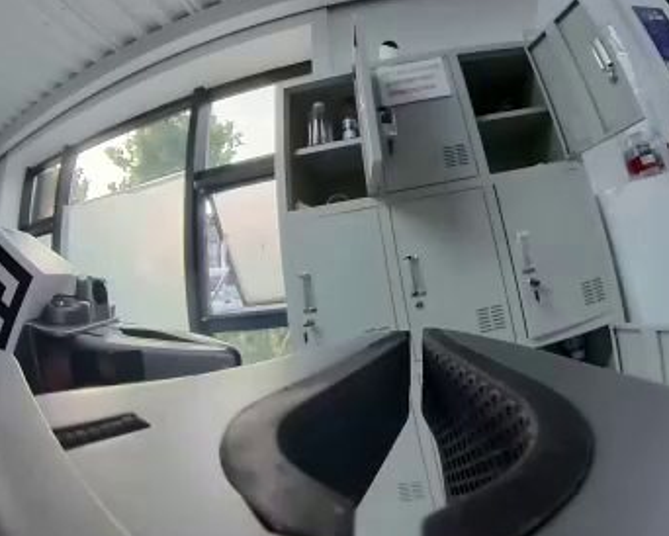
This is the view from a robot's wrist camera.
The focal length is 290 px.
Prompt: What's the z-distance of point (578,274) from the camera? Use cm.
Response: 61.9

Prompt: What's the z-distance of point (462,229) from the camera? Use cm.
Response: 71.6

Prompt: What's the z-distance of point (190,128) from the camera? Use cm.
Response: 181.6

